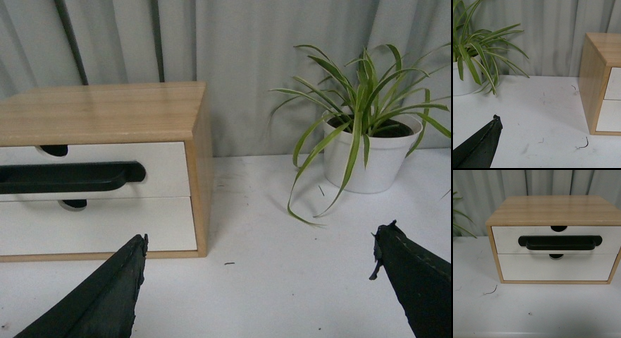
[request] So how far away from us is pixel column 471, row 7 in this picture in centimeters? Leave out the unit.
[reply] 58.1
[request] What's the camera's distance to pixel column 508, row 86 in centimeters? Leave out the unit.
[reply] 64.1
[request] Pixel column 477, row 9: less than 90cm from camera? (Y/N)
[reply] Y.
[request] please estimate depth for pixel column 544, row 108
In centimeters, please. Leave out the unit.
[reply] 52.4
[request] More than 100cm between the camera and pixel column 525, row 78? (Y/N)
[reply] N.
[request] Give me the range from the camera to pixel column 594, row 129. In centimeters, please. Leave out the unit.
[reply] 40.8
